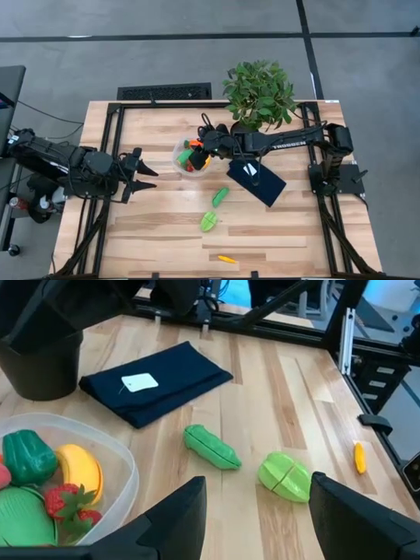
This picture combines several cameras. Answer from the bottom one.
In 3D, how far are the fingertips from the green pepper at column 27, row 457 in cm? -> ~26.6 centimetres
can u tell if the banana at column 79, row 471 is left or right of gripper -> left
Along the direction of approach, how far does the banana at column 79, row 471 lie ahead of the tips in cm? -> ~17.4 centimetres
